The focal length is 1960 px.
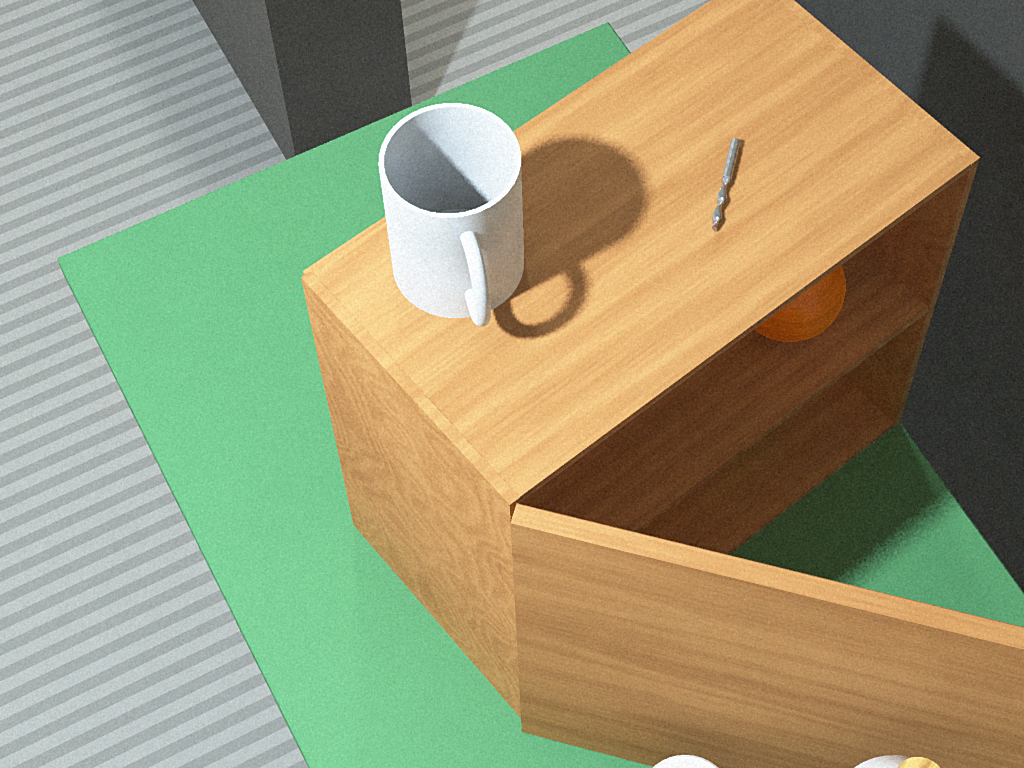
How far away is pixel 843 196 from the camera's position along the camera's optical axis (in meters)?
1.296

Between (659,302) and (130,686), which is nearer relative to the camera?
(659,302)

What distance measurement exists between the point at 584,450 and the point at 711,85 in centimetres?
29.8

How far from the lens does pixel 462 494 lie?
1.260m

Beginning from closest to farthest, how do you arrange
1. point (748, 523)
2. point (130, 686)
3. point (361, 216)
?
point (748, 523) → point (361, 216) → point (130, 686)

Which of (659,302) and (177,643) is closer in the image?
(659,302)

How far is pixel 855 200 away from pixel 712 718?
370 mm

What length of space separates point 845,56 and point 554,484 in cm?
36.2

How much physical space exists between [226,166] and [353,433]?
4.472 feet

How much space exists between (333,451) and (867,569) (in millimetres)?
445

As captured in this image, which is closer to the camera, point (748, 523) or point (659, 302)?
point (659, 302)

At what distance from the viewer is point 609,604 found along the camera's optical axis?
1.242 m

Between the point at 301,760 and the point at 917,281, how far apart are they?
110.2 centimetres

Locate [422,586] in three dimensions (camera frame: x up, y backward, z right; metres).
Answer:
(-0.156, -1.511, -0.069)

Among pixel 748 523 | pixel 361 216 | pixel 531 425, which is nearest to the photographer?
pixel 531 425

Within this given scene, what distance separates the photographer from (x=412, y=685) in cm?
151.6

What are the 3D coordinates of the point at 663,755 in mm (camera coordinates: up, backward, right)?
(-275, -1448, 112)

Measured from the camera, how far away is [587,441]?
1.207 meters

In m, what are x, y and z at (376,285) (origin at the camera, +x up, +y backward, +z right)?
(0.064, -1.269, -0.088)

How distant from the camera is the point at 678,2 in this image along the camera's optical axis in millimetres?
2826

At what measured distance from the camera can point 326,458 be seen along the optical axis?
161.8 cm

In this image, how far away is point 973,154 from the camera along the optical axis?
4.298ft

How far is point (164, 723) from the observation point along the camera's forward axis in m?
2.289
